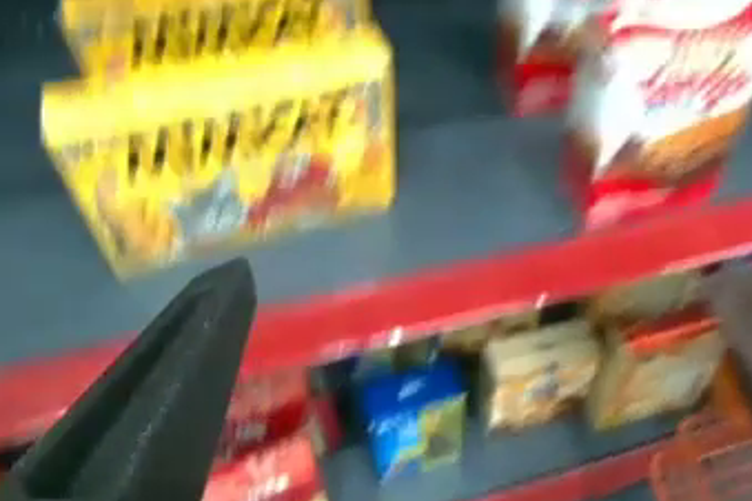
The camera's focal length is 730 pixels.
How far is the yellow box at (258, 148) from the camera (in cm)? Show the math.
Real size ≈ 17.5 cm
Endpoints: (67, 182), (390, 125)
Size in the image = √((390 − 67)² + (182 − 125)²) = 328 px
Depth = focal length × real size / size in the image = 730 × 17.5 / 328 = 38.9 cm
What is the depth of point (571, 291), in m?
0.496
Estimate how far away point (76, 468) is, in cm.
8.0
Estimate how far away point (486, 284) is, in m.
0.471
